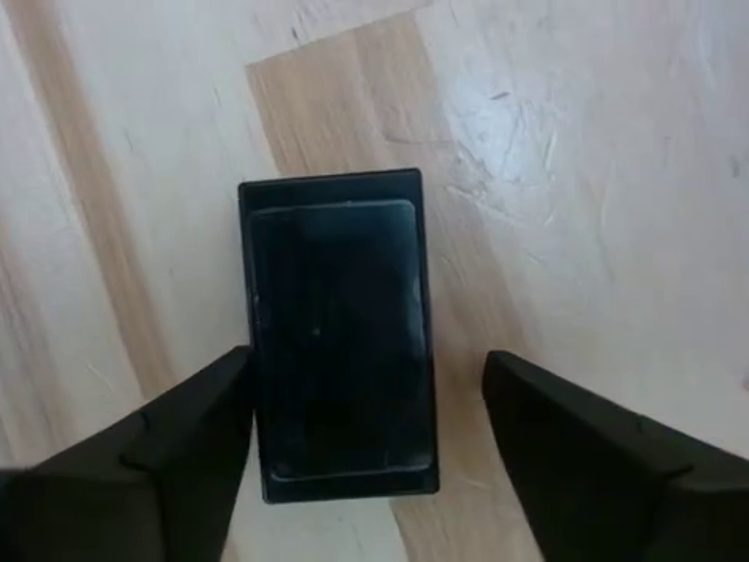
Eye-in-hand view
Judging by the wrist camera, the tool tip reaches alignment with the flat black block by moving up.
The lateral move that lines the hand up with the flat black block is 8 mm to the left.
